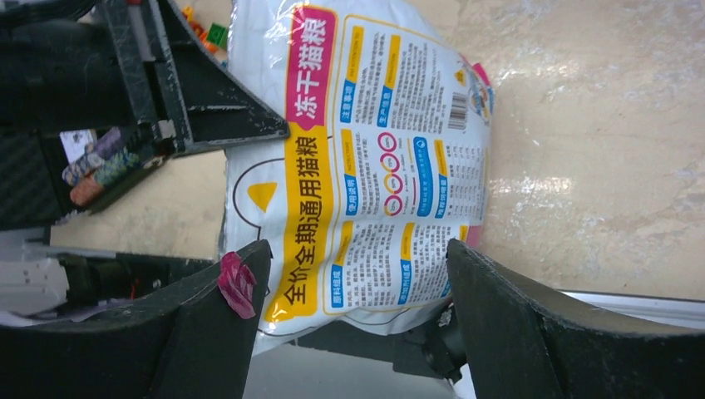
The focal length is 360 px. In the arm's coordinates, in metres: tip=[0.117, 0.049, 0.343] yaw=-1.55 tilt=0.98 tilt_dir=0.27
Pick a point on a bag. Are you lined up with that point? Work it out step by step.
Bag: pixel (358, 193)
Spot straight below the gripper: (426, 258)
Gap right in the picture ~ -0.040 m
Gap up in the picture ~ 0.050 m
Picture right, in the arm's axes = (cos(yaw), sin(yaw)) = (cos(-1.55), sin(-1.55)) = (0.021, -1.000)
Picture up, in the arm's axes = (-sin(yaw), cos(yaw)) = (1.000, 0.021)
Move = gap right * picture right + gap up * picture up = -0.040 * (0.021, -1.000) + 0.050 * (1.000, 0.021) = (0.049, 0.041) m
Goal = tip + move = (0.117, 0.049) + (0.049, 0.041) = (0.166, 0.090) m
Distance to move = sqrt(0.049**2 + 0.041**2) = 0.064 m
Lined up (within 0.02 m)? 0.064 >= 0.02, so no
